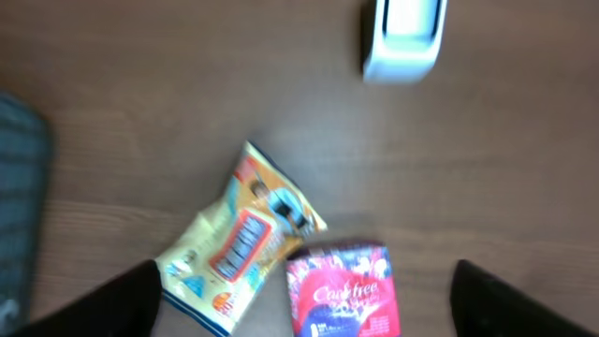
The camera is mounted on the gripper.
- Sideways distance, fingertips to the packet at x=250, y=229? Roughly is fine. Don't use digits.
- Left sixty-two millimetres
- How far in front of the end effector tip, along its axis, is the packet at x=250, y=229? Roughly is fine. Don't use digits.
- Two hundred thirty millimetres
